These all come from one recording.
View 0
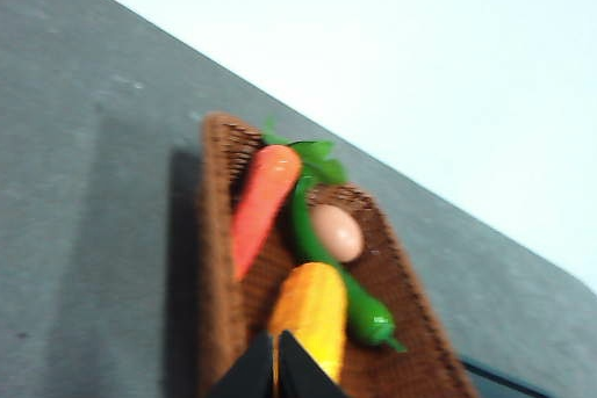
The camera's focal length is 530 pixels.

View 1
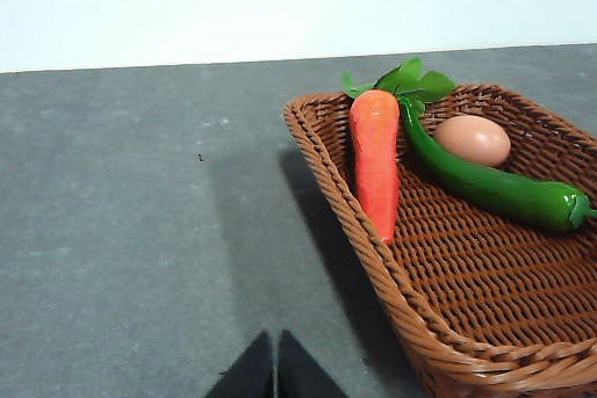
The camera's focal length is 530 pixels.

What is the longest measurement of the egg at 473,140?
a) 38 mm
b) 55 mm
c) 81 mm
b) 55 mm
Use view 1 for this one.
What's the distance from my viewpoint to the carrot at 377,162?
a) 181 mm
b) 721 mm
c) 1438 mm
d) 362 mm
d) 362 mm
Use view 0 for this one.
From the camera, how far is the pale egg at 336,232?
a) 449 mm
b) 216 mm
a) 449 mm
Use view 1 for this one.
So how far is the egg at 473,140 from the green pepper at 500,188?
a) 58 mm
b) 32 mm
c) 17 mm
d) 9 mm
a) 58 mm
